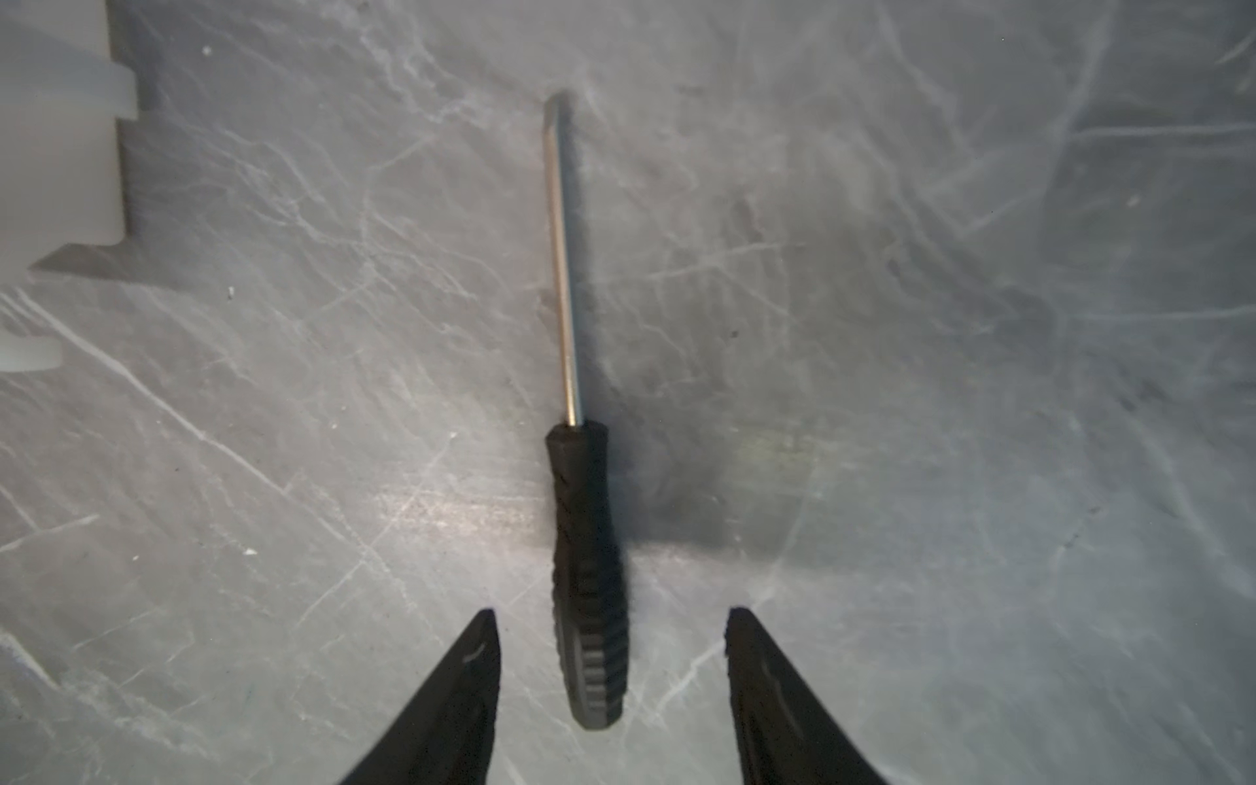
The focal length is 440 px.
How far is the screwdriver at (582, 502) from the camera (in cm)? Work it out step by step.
Real span ≈ 14.7 cm
Edges: (553, 95), (599, 729)
Span in pixels = √((599 − 553)² + (729 − 95)²) = 636 px
Distance from the camera = focal length × real span ÷ span in pixels = 440 × 14.7 ÷ 636 = 10.2 cm
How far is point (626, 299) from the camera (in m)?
0.11
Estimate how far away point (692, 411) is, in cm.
11.3
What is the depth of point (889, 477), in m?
0.11
